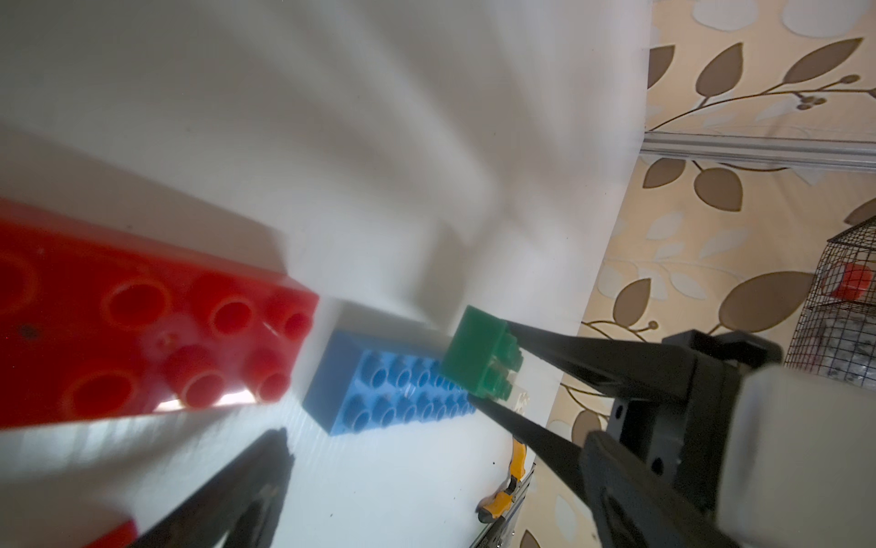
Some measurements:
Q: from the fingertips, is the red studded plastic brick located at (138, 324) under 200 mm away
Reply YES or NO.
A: YES.
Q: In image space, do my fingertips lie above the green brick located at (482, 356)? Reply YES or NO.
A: NO.
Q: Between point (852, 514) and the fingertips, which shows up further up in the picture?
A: The fingertips.
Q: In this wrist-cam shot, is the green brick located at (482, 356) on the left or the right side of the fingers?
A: right
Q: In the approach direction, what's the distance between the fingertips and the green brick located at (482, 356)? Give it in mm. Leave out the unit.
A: 44
